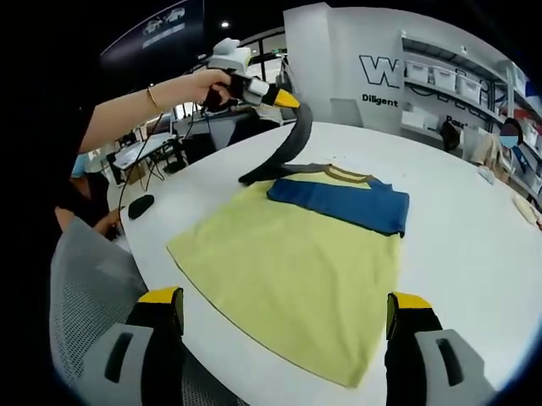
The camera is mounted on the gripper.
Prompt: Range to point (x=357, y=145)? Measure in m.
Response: It's about 0.630 meters away.

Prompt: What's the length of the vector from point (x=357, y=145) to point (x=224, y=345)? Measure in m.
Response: Straight line: 0.732 meters.

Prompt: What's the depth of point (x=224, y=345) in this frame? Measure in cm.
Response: It's 15.4 centimeters away.

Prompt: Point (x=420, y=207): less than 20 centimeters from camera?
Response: No.

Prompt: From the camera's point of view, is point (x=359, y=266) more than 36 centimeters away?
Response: No.

